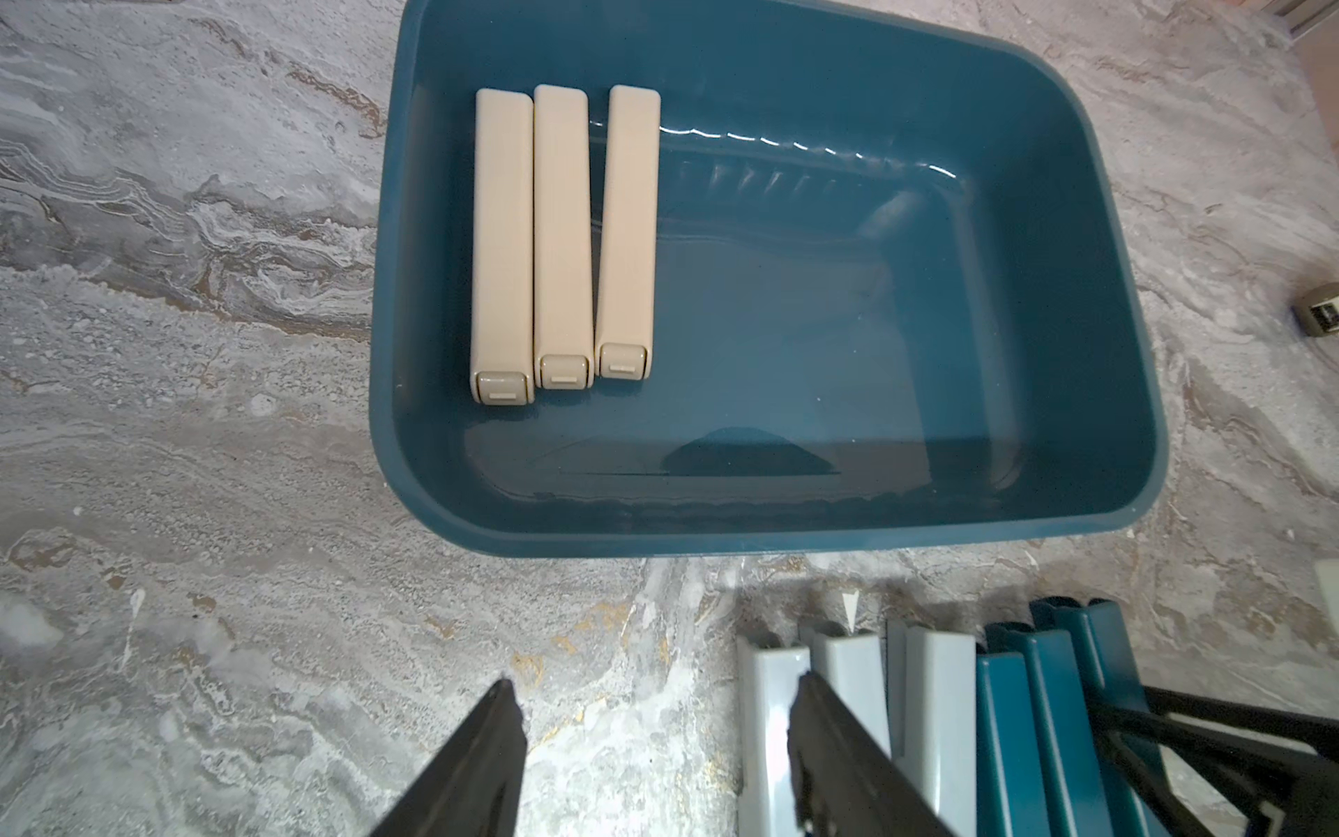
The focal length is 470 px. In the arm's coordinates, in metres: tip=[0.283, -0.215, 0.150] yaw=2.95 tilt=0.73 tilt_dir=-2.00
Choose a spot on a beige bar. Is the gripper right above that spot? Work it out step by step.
Beige bar: at (504, 120)
Going straight down, the gripper lands at: (601, 610)
Error right in the picture ≈ -0.055 m
Error up in the picture ≈ 0.211 m
Picture right, in the arm's axes = (cos(yaw), sin(yaw)) = (cos(2.95), sin(2.95)) = (-0.982, 0.190)
Picture up, in the arm's axes = (-sin(yaw), cos(yaw)) = (-0.190, -0.982)
Move = error right × picture right + error up × picture up = -0.055 × (-0.982, 0.190) + 0.211 × (-0.190, -0.982) = (0.014, -0.218) m
Target = tip + move = (0.283, -0.215) + (0.014, -0.218) = (0.297, -0.433) m
Distance to move = √(0.014² + (-0.218)²) = 0.218 m
Lined up (within 0.02 m)? 0.218 ≥ 0.02, so no
